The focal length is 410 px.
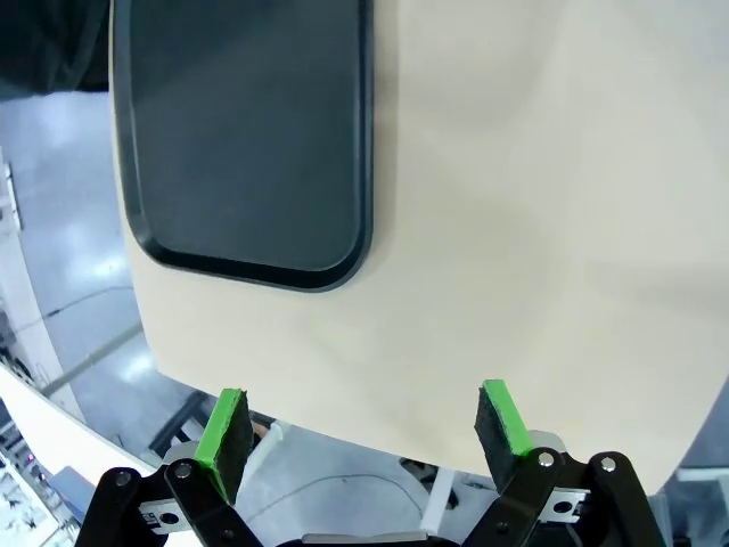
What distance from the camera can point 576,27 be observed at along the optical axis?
19.5 centimetres

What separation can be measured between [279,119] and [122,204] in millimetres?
218

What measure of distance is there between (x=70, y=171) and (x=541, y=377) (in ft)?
7.265

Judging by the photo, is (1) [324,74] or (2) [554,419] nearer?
(1) [324,74]

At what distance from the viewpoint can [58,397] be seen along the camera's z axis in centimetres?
284.9

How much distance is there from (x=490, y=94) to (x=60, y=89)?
1.630 ft

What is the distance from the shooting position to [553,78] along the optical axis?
8.44 inches

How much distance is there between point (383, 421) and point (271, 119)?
27.7cm

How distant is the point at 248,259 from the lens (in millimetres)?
346

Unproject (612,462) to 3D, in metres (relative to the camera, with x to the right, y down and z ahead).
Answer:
(0.064, 0.047, 0.085)

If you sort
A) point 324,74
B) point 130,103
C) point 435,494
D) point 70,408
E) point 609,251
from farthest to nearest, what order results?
point 70,408
point 435,494
point 130,103
point 324,74
point 609,251

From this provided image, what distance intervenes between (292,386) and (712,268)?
1.236 feet

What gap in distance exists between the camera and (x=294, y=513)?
196.8 centimetres

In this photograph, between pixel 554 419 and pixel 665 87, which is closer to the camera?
pixel 665 87

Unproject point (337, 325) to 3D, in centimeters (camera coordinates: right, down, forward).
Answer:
(-2.2, 3.7, 34.2)

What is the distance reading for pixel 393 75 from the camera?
9.82 inches

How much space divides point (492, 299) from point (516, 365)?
58 millimetres

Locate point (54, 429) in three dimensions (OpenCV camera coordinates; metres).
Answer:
(-0.862, 0.414, 0.865)

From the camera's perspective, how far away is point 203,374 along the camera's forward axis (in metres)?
0.440

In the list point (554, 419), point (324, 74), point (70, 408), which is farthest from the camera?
point (70, 408)

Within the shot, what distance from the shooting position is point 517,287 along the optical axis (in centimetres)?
27.5

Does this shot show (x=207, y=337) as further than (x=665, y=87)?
Yes

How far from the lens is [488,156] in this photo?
0.249 meters
